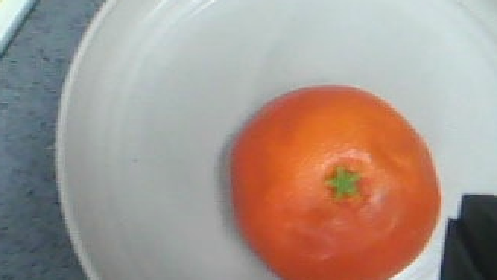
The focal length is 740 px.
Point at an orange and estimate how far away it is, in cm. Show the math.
Pixel: (332, 174)
Opposite edges: (257, 113), (408, 264)
Span in pixels = √((408 − 257)² + (264 − 113)²) = 214 px
True span ≈ 6.9 cm
Depth = focal length × true span ÷ span in pixels = 740 × 6.9 ÷ 214 = 23.9 cm
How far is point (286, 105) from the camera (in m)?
0.253
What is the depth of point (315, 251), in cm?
23.5
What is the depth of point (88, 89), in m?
0.290
